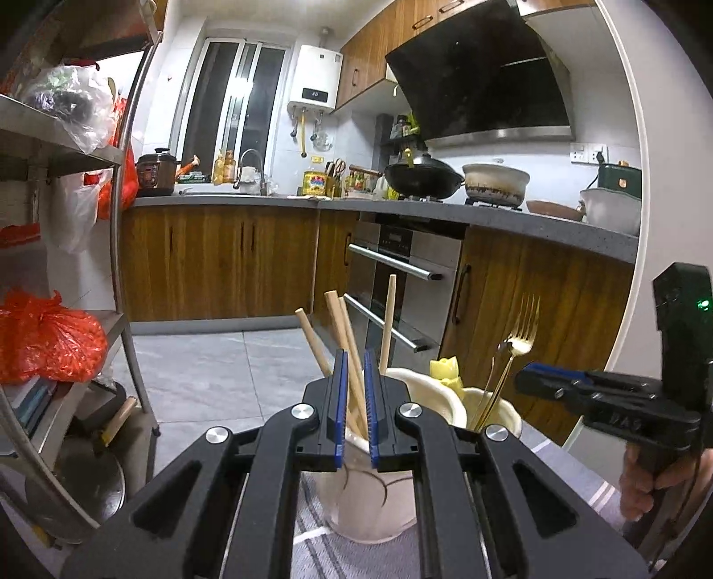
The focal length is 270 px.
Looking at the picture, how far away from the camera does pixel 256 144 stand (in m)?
1.806

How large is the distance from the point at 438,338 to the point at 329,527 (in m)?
0.607

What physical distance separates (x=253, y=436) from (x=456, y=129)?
147.2 cm

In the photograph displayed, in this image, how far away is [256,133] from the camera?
177.8 centimetres

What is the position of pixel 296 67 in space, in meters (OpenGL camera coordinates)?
(-0.415, 1.633, -1.465)

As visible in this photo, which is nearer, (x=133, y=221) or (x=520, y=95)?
(x=520, y=95)

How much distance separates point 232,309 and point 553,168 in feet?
5.709

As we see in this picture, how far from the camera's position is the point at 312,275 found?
1.622 meters

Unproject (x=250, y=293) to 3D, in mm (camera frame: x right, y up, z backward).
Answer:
(-585, -7, -1485)

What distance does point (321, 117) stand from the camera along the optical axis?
5.893 ft

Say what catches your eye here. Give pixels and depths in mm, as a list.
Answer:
- chopstick jar (369, 503): 119 mm

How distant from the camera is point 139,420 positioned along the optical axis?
1.933 feet

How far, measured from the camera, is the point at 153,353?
1129 mm

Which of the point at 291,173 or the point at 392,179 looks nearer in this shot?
the point at 392,179

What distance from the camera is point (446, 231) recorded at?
27.20 inches

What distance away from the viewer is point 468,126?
3.460 feet

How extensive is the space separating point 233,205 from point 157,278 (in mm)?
583
